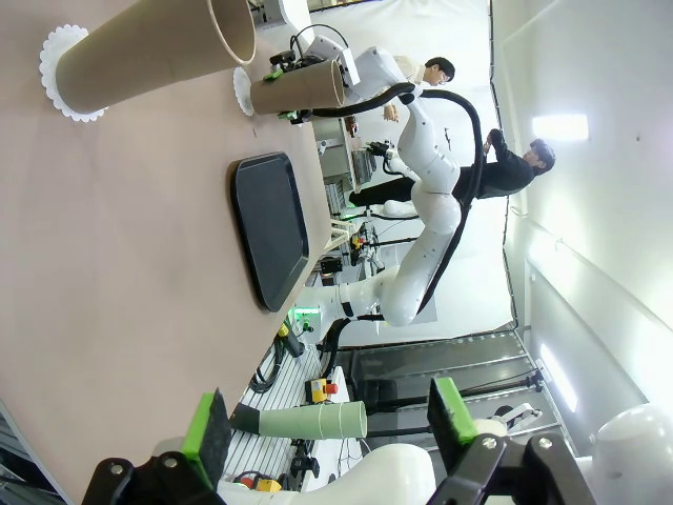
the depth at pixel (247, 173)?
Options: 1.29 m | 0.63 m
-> 0.63 m
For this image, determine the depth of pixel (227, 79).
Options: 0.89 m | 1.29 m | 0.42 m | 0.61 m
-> 0.61 m
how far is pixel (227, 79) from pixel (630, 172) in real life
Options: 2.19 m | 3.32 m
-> 2.19 m
